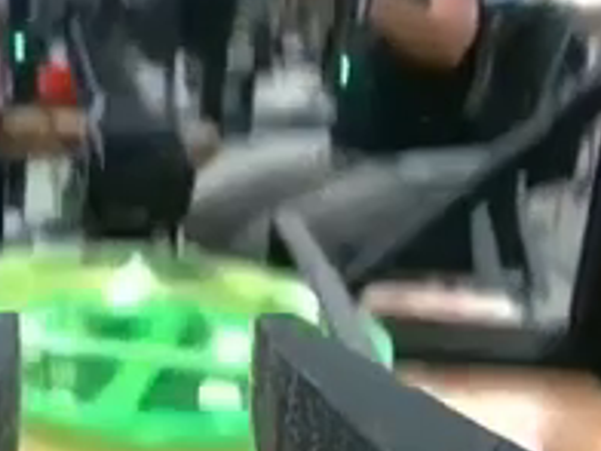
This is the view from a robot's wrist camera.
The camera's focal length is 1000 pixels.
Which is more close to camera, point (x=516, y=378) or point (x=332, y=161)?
point (x=516, y=378)

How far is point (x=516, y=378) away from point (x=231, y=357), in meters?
0.492

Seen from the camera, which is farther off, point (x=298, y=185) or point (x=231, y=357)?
point (x=298, y=185)

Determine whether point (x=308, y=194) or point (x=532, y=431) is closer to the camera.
point (x=532, y=431)

